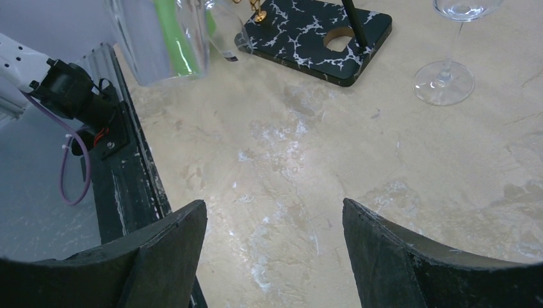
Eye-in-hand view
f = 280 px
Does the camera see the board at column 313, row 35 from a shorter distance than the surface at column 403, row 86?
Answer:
No.
